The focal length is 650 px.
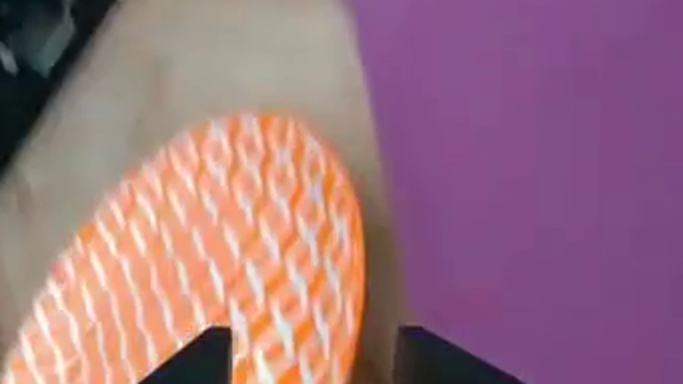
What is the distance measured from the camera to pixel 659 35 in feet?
0.62

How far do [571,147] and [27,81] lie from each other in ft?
1.52

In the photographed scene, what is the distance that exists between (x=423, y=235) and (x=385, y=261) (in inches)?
0.59

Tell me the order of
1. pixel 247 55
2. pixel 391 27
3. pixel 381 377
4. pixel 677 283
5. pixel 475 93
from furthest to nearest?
1. pixel 247 55
2. pixel 391 27
3. pixel 475 93
4. pixel 381 377
5. pixel 677 283

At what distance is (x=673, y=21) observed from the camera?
0.19 m

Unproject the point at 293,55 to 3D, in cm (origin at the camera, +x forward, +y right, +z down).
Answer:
(30.8, -2.3, -6.4)

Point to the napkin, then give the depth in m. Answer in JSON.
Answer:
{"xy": [607, 155], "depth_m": 0.179}

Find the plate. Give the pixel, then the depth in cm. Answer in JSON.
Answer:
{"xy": [187, 315], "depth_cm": 25.2}

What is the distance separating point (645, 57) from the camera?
0.19 m

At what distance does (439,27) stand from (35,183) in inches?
13.19

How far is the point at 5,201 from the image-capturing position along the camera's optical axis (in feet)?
1.56

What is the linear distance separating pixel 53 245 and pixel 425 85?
10.26 inches

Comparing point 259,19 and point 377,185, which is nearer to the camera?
point 377,185

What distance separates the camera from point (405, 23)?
0.26 metres

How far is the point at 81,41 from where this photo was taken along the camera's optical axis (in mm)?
525

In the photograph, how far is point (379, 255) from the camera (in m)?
0.21

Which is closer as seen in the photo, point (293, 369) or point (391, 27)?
point (293, 369)

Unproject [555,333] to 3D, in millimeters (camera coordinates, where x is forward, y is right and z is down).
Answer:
(163, 51, 34)

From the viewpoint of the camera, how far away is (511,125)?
0.20 meters
